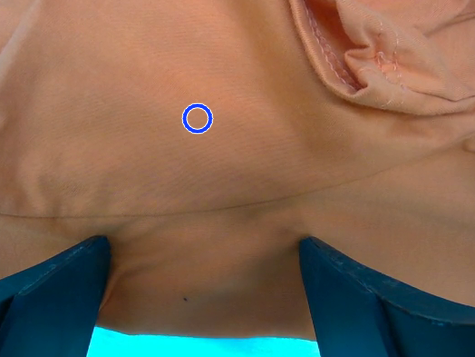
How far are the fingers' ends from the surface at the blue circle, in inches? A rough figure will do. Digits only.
2

